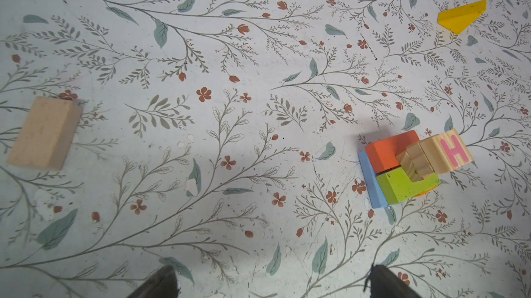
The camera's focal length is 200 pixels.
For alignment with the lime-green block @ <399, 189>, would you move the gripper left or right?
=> Right
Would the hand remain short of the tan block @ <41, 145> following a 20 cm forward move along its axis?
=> No
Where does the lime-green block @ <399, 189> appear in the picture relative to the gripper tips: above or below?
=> Above
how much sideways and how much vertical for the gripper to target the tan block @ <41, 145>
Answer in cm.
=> Left by 19.4 cm / up by 2.1 cm
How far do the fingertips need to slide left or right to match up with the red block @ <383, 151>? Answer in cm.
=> Right by 11.5 cm
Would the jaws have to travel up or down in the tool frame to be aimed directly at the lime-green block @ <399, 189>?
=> Down
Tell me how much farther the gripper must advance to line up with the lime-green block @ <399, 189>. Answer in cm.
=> 10.7 cm
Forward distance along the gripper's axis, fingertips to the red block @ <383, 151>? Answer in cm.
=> 13.3 cm
